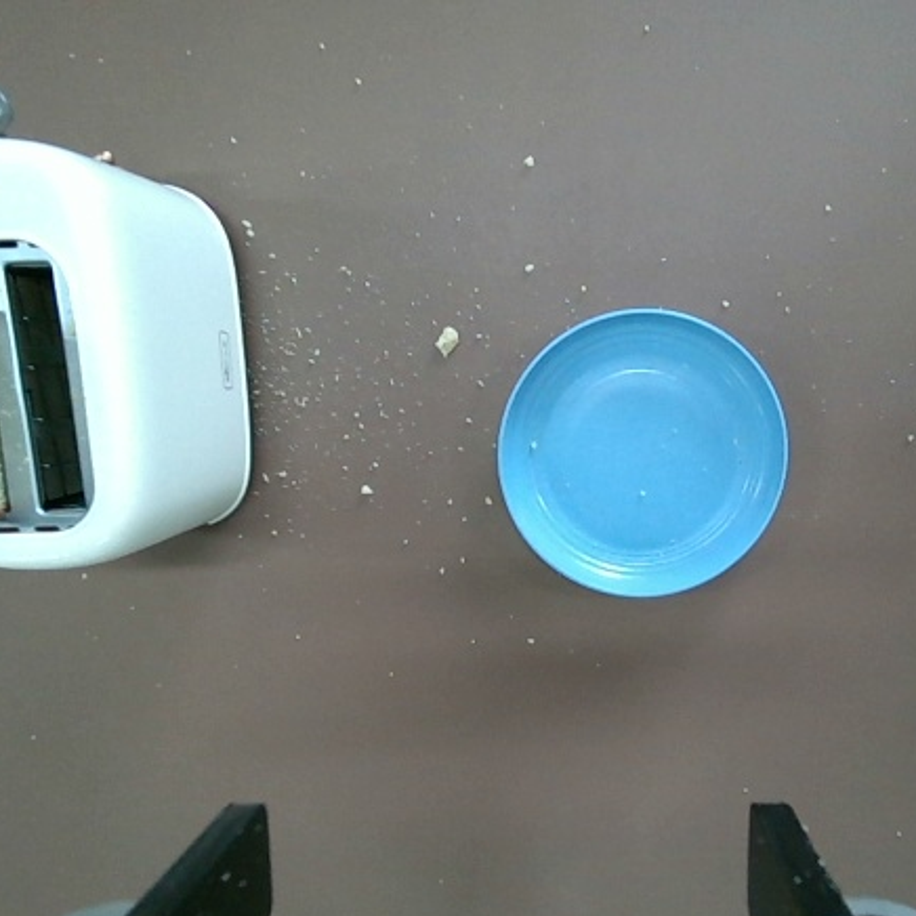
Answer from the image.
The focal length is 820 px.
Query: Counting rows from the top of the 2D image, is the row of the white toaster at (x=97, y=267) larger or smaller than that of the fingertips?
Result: smaller
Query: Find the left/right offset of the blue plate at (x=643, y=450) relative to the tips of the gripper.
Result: 6.6 cm right
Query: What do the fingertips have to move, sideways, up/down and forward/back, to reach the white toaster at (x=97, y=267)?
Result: 22.7 cm left, 16.5 cm up, 26.1 cm forward
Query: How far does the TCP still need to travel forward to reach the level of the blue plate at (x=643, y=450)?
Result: around 41.7 cm
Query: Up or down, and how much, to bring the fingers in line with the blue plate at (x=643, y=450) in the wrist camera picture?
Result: 7.0 cm up
